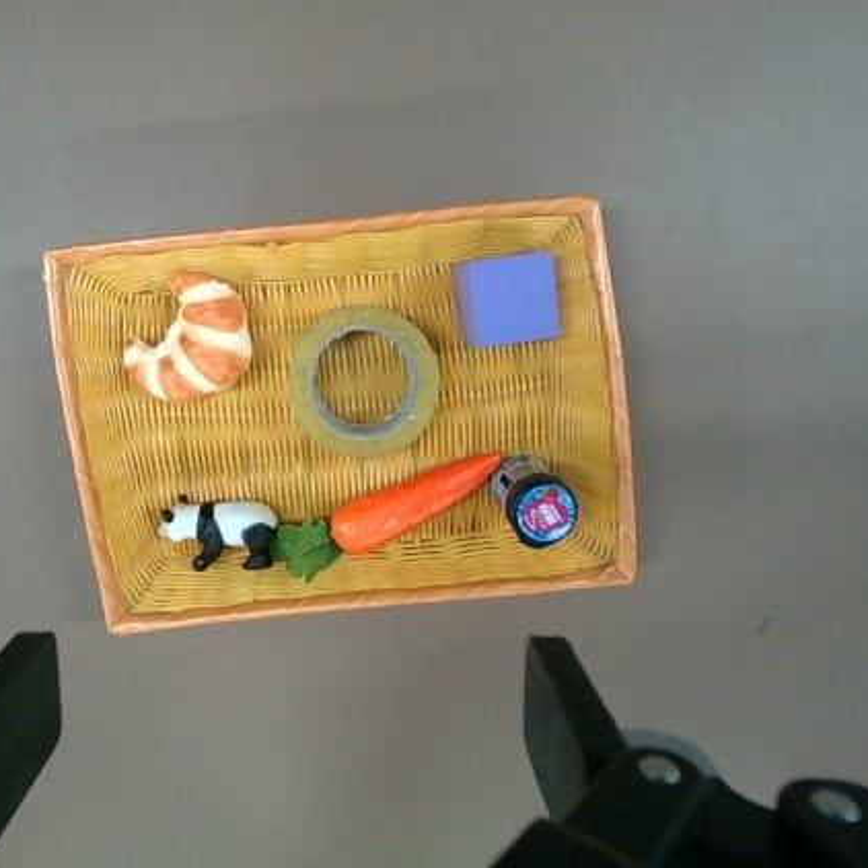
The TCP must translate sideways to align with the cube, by 125 mm right.
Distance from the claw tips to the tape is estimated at 423 mm.
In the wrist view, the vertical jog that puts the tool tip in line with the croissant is 48 mm up.
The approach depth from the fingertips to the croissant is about 418 mm.
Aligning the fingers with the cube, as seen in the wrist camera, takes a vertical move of 87 mm up.
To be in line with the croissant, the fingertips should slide 90 mm left.
